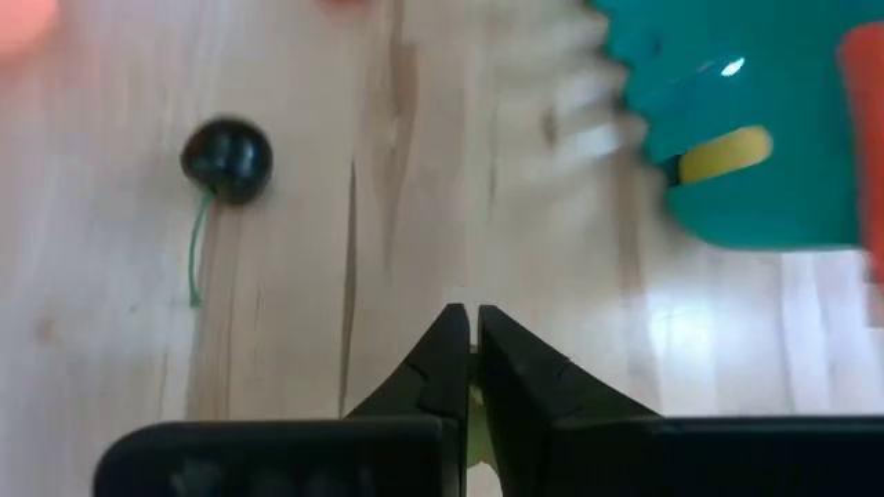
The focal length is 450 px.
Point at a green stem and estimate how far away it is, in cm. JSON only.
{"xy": [207, 195], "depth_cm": 13.8}
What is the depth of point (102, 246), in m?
0.125
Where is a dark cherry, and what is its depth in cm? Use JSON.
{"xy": [228, 153], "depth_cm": 12.4}
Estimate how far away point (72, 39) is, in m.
0.130
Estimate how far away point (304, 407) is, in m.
0.139
